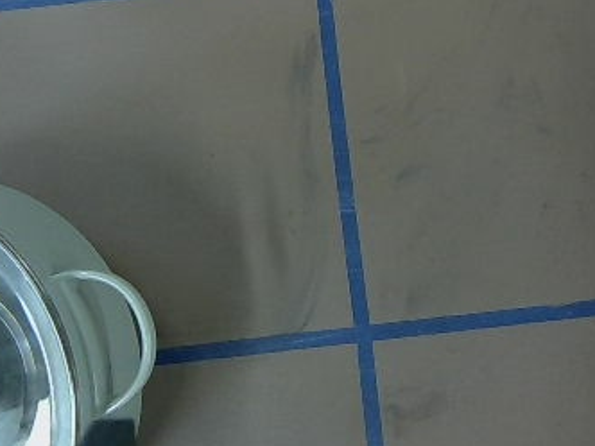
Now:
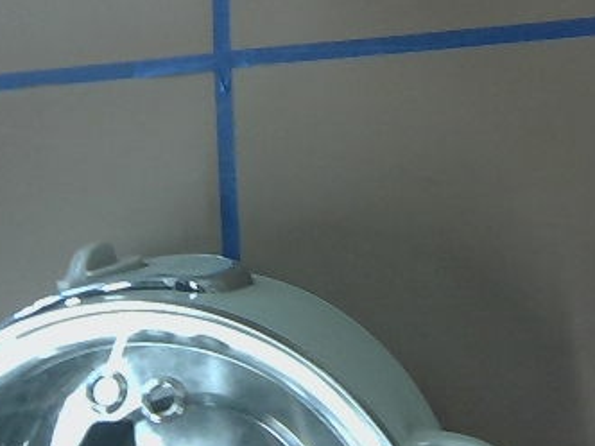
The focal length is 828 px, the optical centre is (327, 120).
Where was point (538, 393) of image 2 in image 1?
[215, 266]
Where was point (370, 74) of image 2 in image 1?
[81, 17]
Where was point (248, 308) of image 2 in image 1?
out of view
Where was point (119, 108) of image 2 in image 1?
out of view
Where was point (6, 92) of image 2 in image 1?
out of view
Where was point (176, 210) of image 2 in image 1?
out of view
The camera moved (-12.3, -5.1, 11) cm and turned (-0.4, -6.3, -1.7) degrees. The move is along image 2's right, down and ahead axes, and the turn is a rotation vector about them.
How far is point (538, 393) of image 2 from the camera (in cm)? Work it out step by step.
Match in image 1: (215, 266)
Lens distortion: small
Corrected for the turn = (215, 266) rotated by (0.4, 6.3, 1.7) degrees = (303, 257)
Disparity in x = 303 - 538 = -235 px
Pixels from centre = 303 - 327 = -24 px
Depth = (focal length * move right - pixels from centre * move ahead) / disparity = (828 * (-12.3) - (-24) * 11) / (-235) = (-10184.4 - (-264)) / (-235) = -9920.4 / (-235) = 42.2 cm
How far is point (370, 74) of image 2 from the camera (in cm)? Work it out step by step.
Match in image 1: (81, 17)
Lens distortion: small
Corrected for the turn = (81, 17) rotated by (0.4, 6.3, 1.7) degrees = (180, 8)
Disparity in x = 180 - 370 = -190 px
Pixels from centre = 180 - 327 = -147 px
Depth = (focal length * move right - pixels from centre * move ahead) / disparity = (828 * (-12.3) - (-147) * 11) / (-190) = (-10184.4 - (-1617)) / (-190) = -8567.4 / (-190) = 45.1 cm
